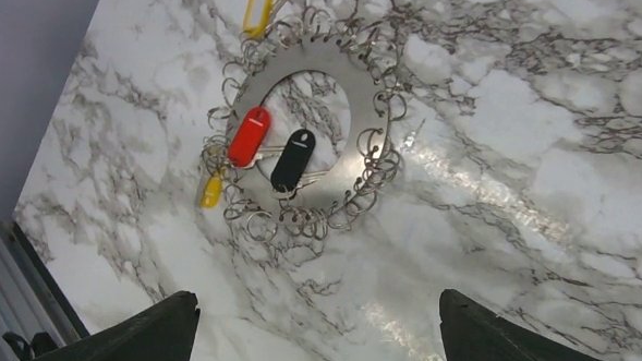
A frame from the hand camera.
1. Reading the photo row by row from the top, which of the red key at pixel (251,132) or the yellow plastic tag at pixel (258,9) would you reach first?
the yellow plastic tag
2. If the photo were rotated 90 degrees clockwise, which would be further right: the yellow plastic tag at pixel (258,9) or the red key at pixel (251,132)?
the yellow plastic tag
